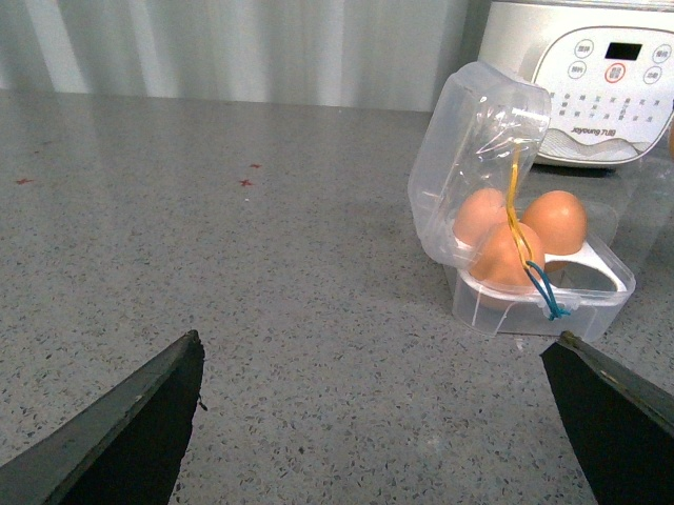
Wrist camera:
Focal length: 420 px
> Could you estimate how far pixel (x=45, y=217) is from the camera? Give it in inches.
13.6
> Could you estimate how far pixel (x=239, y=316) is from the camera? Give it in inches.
10.0
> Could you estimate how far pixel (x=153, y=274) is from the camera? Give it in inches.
11.3
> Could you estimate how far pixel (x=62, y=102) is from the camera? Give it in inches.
26.3
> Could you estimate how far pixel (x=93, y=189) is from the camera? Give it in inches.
15.6
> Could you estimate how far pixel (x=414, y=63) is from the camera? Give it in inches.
27.3
